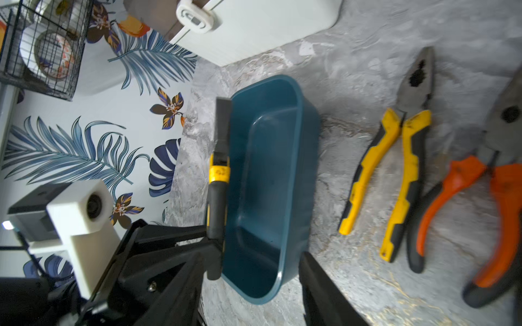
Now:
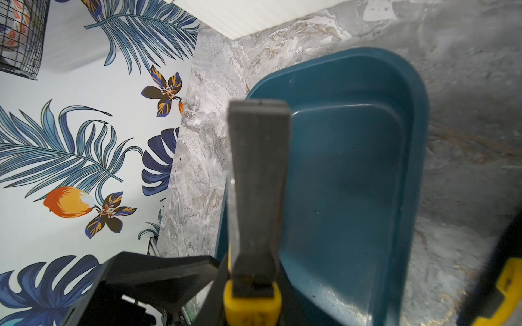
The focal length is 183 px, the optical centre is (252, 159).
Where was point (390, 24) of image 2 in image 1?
[312, 58]
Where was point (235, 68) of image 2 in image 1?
[224, 87]
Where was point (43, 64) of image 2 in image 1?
[77, 89]
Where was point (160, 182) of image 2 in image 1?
[164, 185]
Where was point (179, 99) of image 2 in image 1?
[180, 114]
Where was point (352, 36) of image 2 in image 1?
[293, 65]
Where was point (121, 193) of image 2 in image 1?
[131, 194]
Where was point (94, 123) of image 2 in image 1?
[111, 134]
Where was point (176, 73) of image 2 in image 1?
[179, 93]
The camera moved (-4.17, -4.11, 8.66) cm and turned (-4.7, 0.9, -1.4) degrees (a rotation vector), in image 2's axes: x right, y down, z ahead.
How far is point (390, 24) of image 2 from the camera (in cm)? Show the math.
Same point in image 1: (312, 58)
Lens distortion: small, but non-square pixels can throw off triangulation
Depth by eye ≈ 16.9 cm
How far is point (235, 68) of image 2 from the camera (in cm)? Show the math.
Same point in image 1: (224, 87)
Lens distortion: small, but non-square pixels can throw off triangulation
Depth by eye ≈ 34.9 cm
